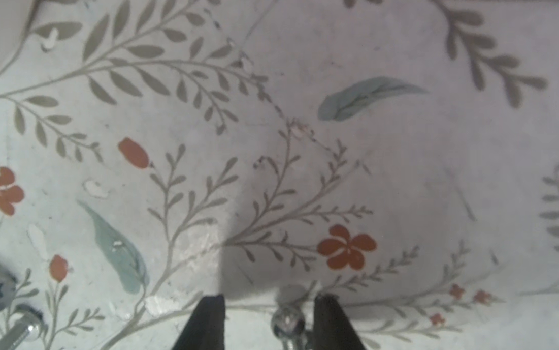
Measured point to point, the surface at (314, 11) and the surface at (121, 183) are 6.9 cm apart.
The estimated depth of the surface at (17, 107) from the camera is 9.2 cm.
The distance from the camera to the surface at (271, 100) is 8.4 cm.
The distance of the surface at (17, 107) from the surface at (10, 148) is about 1.3 cm.
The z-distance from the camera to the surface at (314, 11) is 7.4 cm.
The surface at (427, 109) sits 8.0 cm from the camera.
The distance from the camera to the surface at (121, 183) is 9.8 cm.
